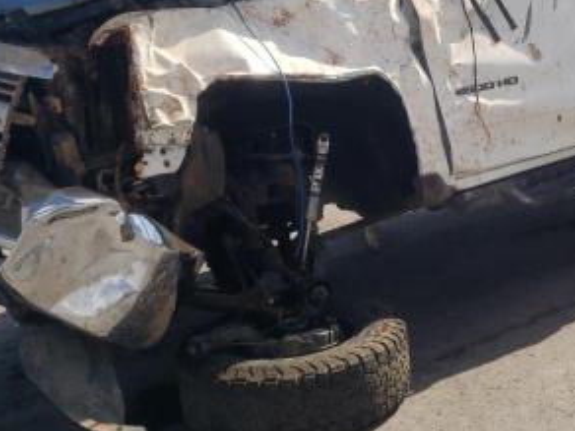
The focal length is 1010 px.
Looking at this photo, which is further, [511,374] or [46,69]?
[511,374]

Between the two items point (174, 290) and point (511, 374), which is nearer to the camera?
point (174, 290)

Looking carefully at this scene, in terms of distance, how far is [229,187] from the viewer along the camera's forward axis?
3972 millimetres

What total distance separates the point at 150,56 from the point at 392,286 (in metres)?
2.43

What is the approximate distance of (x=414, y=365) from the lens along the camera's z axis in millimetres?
4364

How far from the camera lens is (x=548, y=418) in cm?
365

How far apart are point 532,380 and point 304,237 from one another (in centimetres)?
107

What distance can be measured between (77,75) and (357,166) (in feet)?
4.68

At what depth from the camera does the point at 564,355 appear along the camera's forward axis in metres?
4.18

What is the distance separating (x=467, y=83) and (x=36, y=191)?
175cm

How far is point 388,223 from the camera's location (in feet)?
21.5

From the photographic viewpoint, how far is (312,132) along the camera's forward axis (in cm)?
410

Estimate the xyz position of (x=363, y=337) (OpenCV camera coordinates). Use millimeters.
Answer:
(287, 456, 3837)

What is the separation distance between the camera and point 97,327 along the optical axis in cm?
329

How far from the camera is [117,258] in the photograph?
3.29 metres

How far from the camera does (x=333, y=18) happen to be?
12.5ft

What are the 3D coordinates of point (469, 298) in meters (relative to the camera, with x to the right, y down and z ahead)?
(0.91, 0.42, 5.06)

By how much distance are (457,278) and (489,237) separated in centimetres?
75

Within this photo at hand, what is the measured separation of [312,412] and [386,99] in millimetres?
1245

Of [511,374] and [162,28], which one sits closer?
[162,28]

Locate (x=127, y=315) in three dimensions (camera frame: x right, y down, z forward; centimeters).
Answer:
(-50, 31, 333)
